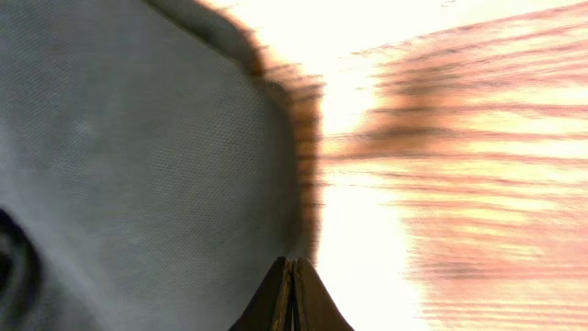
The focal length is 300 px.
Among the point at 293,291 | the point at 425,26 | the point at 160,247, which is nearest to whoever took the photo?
the point at 293,291

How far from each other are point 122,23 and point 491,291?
188 millimetres

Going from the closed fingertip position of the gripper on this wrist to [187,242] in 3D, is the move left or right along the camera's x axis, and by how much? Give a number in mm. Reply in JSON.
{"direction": "left", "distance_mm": 42}

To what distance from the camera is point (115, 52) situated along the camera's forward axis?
118 mm

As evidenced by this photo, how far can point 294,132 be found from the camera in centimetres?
12.4

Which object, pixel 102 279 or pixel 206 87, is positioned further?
pixel 102 279

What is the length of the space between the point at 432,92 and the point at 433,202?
44mm

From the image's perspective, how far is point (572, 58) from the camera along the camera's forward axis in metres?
0.094

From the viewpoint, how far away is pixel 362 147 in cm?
12.0

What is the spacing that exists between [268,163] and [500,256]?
10.1 cm

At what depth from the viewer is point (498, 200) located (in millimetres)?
113

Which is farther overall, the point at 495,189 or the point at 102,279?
the point at 102,279

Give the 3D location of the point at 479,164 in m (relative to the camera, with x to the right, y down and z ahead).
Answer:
(0.070, 0.000, 0.111)

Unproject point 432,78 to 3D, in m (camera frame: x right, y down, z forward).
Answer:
(0.050, -0.031, 0.106)

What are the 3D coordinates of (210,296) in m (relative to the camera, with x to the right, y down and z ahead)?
(-0.035, 0.057, 0.127)

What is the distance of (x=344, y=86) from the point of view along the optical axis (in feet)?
0.375

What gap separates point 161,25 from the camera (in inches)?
4.58

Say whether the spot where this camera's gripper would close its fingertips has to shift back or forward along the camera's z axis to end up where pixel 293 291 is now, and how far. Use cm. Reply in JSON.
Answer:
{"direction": "back", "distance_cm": 2.0}

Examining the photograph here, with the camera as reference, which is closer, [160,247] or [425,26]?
[425,26]

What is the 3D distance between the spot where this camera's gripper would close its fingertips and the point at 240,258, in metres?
0.036

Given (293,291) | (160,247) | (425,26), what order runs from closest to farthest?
(293,291)
(425,26)
(160,247)

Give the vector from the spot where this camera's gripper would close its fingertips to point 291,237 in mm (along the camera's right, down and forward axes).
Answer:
(0, -2, 38)

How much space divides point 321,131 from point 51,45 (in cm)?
11.5

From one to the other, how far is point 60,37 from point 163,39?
4.4cm

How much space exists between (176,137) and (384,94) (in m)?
0.080

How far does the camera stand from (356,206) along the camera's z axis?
129 millimetres

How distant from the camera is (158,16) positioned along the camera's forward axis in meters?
0.117
